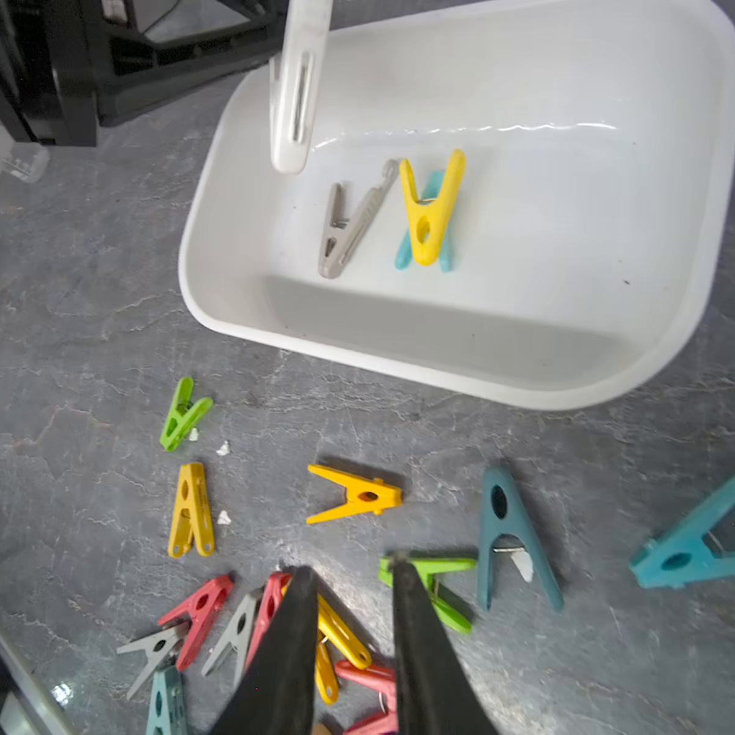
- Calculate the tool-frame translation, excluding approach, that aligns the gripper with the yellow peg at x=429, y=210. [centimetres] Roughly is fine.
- 4 cm right and 5 cm up.
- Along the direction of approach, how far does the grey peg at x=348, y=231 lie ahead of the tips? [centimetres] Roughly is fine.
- About 20 cm.
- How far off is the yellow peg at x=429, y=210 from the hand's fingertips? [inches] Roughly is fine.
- Approximately 7 in.
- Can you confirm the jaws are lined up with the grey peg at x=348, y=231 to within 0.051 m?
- Yes
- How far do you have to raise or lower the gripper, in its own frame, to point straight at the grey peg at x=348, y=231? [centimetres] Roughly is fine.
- 4 cm up.
